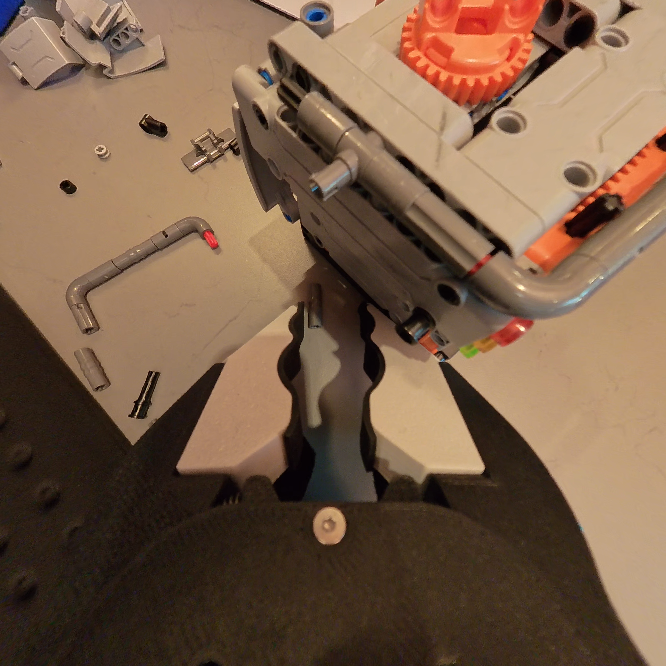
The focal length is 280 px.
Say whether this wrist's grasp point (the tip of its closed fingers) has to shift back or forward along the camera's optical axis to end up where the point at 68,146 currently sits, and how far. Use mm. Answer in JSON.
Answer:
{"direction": "forward", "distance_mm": 34}

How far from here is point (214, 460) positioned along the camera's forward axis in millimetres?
64

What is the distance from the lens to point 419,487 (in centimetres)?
6.4

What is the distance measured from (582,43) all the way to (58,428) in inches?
8.75

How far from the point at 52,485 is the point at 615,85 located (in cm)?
21.9

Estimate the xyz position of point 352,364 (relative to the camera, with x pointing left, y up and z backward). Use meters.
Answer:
(-0.010, -0.017, -0.148)

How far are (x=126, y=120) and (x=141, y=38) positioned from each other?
7.7cm

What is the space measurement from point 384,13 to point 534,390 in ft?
0.52

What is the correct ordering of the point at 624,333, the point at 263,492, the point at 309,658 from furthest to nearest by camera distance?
the point at 624,333
the point at 263,492
the point at 309,658

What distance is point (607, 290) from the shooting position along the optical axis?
0.15 meters

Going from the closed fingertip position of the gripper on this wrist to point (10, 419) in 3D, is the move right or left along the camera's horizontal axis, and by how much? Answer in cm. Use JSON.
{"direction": "left", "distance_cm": 14.6}

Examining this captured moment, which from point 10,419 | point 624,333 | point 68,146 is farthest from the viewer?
point 68,146

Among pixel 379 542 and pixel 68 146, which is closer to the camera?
pixel 379 542

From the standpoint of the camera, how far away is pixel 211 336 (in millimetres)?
154

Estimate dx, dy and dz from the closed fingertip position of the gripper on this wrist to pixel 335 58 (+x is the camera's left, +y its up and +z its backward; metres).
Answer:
(0.000, 0.042, 0.094)

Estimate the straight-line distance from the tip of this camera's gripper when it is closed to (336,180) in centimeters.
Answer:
9.9

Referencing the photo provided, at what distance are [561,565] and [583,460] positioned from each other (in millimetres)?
120

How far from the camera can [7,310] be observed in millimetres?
152

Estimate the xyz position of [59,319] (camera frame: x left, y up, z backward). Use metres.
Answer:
(0.154, 0.008, -0.157)

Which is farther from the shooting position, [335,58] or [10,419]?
[10,419]

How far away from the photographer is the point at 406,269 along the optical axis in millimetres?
68

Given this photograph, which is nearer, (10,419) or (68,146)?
(10,419)

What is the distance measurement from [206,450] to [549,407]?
6.20 inches

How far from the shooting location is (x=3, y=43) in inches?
7.26

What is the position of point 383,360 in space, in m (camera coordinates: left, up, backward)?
(-0.017, -0.009, -0.095)

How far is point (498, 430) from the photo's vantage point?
0.07 metres

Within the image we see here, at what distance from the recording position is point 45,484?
119 millimetres
